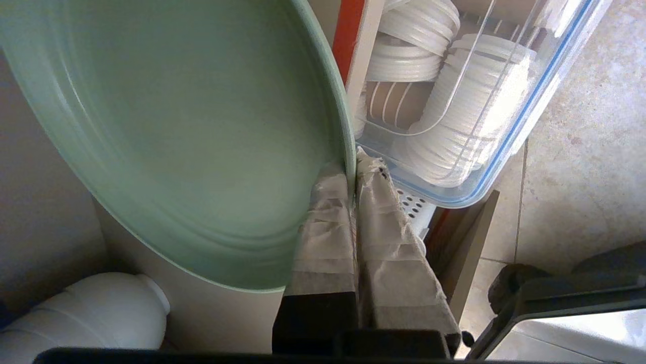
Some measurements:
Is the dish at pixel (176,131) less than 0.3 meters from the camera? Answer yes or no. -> Yes
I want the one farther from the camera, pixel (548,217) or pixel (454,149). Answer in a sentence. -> Pixel (548,217) is the more distant one.
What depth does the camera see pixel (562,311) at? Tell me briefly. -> 0.392 meters.
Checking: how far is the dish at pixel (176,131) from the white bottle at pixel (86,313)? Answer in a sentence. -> They're about 0.220 meters apart.
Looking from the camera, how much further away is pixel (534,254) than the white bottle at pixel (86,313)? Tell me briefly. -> 0.342 meters more distance.
